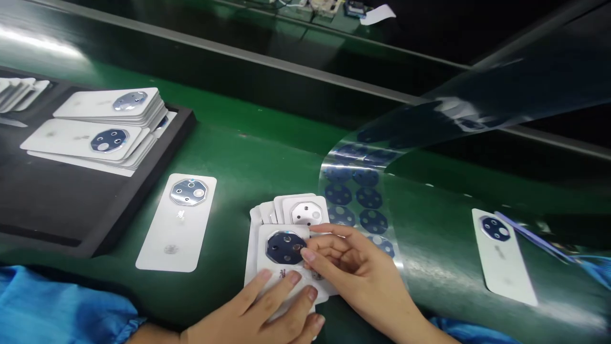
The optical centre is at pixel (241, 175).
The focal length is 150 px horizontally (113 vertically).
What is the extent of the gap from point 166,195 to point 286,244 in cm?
19.1

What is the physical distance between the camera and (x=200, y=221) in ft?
0.720

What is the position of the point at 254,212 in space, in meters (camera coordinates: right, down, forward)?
(0.019, 0.071, 0.220)

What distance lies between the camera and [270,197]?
0.244m

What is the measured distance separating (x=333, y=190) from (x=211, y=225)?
21.5 cm

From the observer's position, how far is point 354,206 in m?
0.255

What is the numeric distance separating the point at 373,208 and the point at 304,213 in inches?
5.42

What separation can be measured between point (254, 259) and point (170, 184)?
184 millimetres

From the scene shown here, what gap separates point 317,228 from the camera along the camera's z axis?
7.69 inches

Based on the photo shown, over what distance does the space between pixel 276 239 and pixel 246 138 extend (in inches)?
8.62

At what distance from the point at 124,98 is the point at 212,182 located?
20.9cm

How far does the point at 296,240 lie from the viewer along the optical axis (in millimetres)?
196

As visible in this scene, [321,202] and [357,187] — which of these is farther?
[357,187]

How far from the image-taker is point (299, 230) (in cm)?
21.3

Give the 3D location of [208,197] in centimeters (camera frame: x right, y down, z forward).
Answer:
(-5.2, 4.6, 23.3)

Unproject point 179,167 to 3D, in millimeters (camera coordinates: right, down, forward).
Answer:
(-103, -16, 250)

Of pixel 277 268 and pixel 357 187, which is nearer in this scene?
pixel 277 268

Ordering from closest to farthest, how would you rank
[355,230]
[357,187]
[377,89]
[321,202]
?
[355,230]
[321,202]
[357,187]
[377,89]

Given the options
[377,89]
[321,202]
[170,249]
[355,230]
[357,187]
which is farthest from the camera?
[377,89]

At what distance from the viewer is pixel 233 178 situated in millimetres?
249

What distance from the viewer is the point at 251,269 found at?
0.199m

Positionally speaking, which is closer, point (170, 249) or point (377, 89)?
point (170, 249)

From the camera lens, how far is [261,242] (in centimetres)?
20.1
